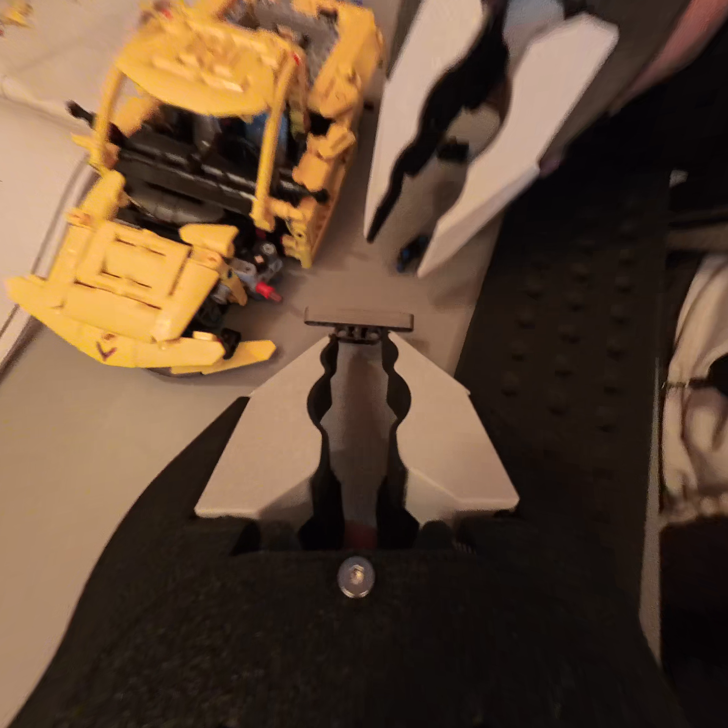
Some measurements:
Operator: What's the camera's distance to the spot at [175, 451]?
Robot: 0.152m.
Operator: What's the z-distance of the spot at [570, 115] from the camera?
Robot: 0.113m.
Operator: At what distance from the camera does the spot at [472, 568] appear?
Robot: 0.051m.
